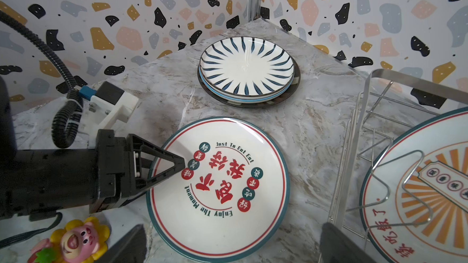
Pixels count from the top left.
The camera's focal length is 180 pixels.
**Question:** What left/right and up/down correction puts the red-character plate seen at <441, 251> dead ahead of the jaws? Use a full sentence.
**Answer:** Move the gripper 18 cm to the right and 7 cm down.

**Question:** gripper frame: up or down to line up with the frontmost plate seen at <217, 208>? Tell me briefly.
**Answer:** It's down.

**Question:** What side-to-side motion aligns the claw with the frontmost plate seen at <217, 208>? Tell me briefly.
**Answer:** Close to 2 cm to the left.

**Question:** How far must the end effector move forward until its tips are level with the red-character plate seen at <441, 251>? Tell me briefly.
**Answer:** I'd say 3 cm.

